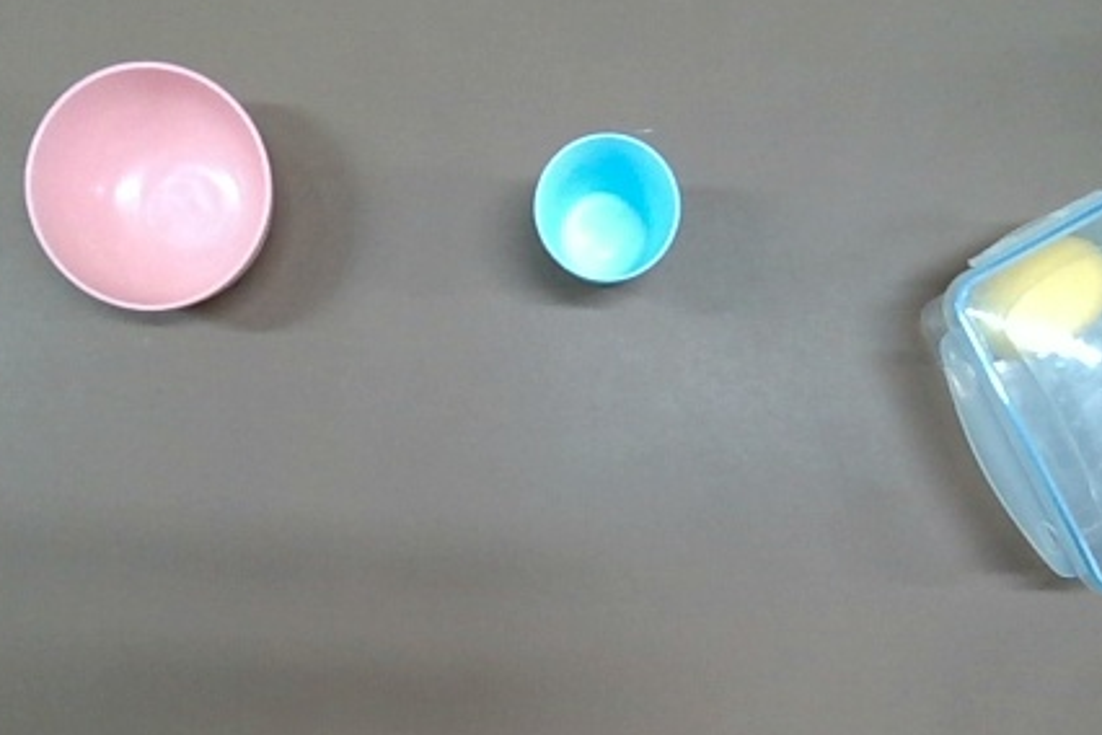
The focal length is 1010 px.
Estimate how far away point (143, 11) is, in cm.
59.7
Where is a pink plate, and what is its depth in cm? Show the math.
Location: (148, 172)
Edges: (148, 63), (148, 309)
Apparent span = 309 - 63 = 246 px
Physical span ~ 13.6 cm
Depth = focal length * physical span / apparent span = 1010 * 13.6 / 246 = 55.8 cm
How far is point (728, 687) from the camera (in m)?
0.63
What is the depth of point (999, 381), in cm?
54.6
